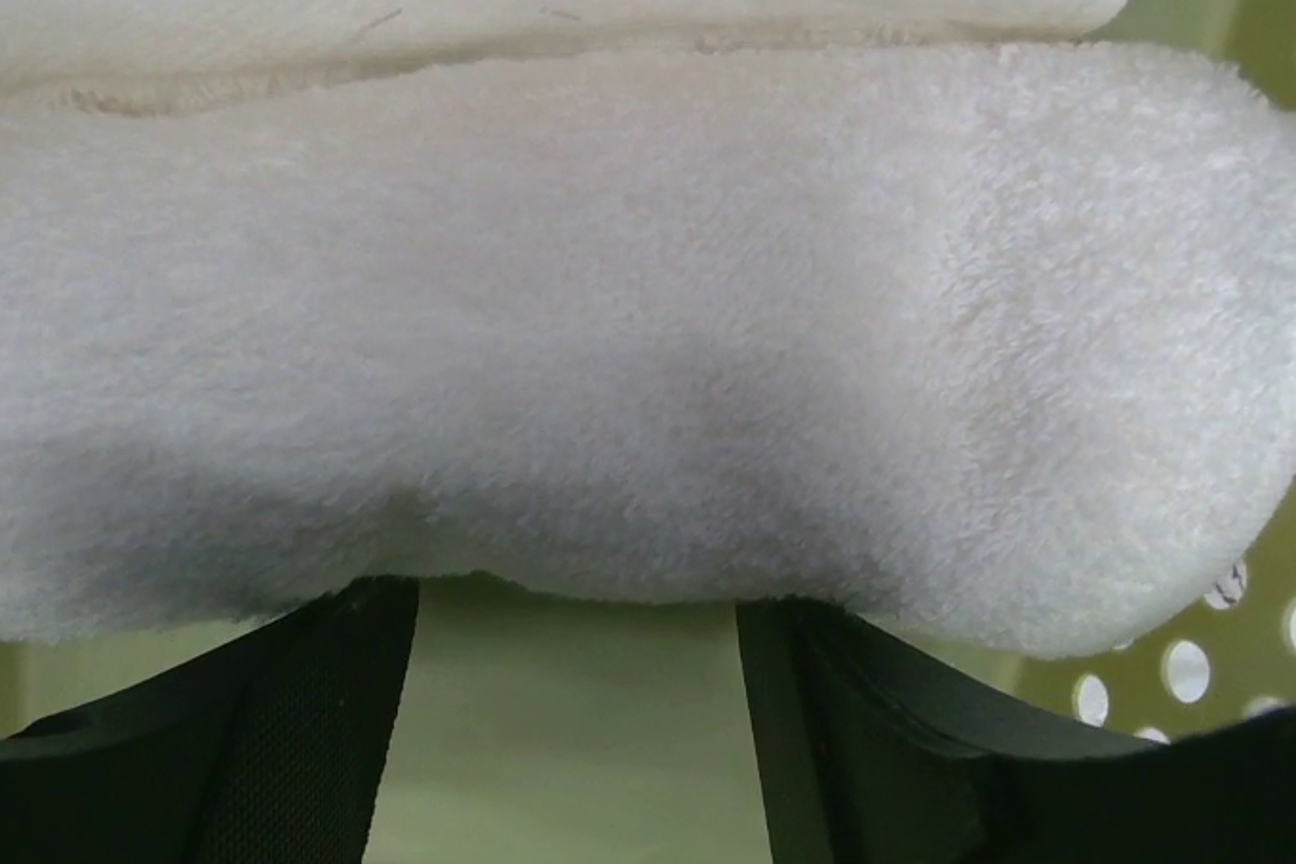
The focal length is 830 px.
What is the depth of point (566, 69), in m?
0.095
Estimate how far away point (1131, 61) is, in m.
0.096
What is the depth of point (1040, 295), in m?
0.096
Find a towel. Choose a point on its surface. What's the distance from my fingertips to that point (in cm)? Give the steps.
Where the fingertips would meet: pixel (574, 569), depth ≈ 14.9 cm
Towel: pixel (857, 328), depth ≈ 9.7 cm
Ahead = object depth − fingertip depth = 9.7 − 14.9 = -5.2 cm
Right of the fingertips ≈ 3.6 cm
Down from the fingertips ≈ -3.5 cm
Straight-line distance = √(ahead² + right² + down²) = √((-5.2)² + 3.6² + (-3.5)²) = 7.2 cm
